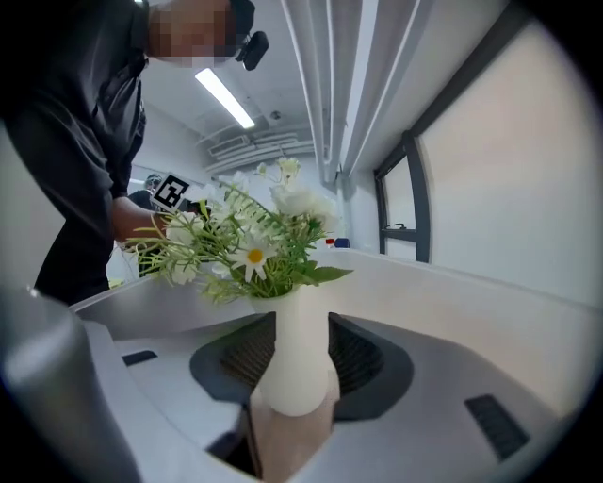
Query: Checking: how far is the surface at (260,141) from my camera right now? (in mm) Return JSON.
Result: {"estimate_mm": 2468}
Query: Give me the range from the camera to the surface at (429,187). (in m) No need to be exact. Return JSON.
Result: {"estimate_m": 0.82}
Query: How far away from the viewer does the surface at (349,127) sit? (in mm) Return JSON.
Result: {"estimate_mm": 1139}
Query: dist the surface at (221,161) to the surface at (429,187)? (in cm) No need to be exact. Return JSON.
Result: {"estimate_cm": 355}
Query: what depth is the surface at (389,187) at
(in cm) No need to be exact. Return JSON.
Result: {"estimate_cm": 146}
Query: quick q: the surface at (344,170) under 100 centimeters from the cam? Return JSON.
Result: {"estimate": false}
